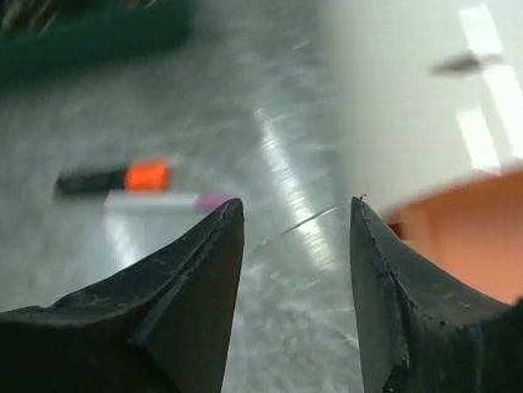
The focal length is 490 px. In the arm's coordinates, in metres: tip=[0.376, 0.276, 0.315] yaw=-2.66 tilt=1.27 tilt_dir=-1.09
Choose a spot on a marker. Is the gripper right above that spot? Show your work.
Marker: pixel (118, 200)
Going straight down, the gripper lands at: (315, 306)
Error right in the picture: about -0.188 m
Error up in the picture: about 0.096 m
Picture right, in the arm's axes = (cos(yaw), sin(yaw)) = (cos(-2.66), sin(-2.66)) = (-0.886, -0.463)
Picture up, in the arm's axes = (-sin(yaw), cos(yaw)) = (0.463, -0.886)
Move = error right * picture right + error up * picture up = -0.188 * (-0.886, -0.463) + 0.096 * (0.463, -0.886) = (0.211, 0.002) m
Target = tip + move = (0.376, 0.276) + (0.211, 0.002) = (0.587, 0.278) m
Length of the move = sqrt(0.211^2 + 0.002^2) = 0.211 m
Lined up (within 0.02 m)? 0.211 >= 0.02, so no
